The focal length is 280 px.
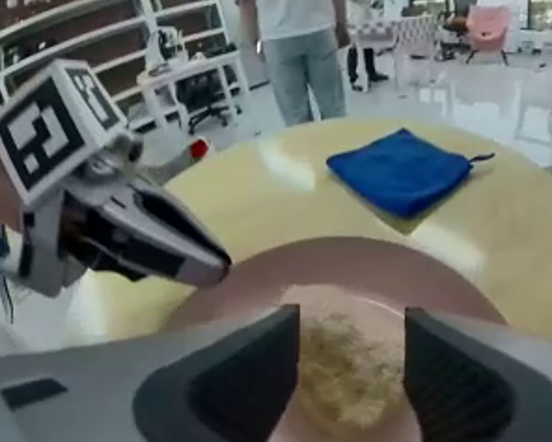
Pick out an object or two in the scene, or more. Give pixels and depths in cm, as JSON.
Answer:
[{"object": "tan sponge", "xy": [351, 370], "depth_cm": 18.9}]

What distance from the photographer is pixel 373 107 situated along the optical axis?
2655mm

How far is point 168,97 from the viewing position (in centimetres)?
354.6

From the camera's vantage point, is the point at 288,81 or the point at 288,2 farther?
the point at 288,81

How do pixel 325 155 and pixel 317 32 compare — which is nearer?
pixel 325 155

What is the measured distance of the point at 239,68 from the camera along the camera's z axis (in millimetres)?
2303

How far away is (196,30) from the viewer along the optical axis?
382.3 cm

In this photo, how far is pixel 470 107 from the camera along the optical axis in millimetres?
2125

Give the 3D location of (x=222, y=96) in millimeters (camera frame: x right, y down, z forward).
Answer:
(-713, -1523, 3346)

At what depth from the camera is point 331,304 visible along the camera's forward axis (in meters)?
0.229

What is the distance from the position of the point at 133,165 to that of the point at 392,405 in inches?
10.29

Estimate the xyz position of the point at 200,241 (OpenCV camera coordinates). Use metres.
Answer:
(-0.064, 0.018, 0.246)

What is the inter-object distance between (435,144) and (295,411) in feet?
1.160

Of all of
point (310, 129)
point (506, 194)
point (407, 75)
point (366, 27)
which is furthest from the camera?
point (407, 75)

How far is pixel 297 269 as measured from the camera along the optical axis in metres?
0.258

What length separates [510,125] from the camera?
1.712m

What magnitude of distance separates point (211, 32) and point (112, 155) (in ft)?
14.848

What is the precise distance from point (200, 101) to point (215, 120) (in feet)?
0.942
